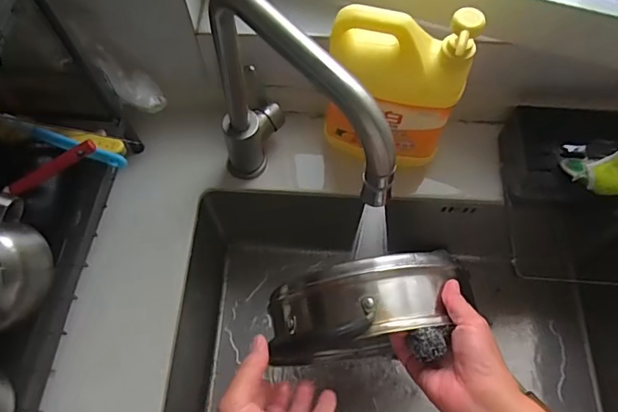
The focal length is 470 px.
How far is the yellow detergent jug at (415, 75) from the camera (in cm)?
51.9
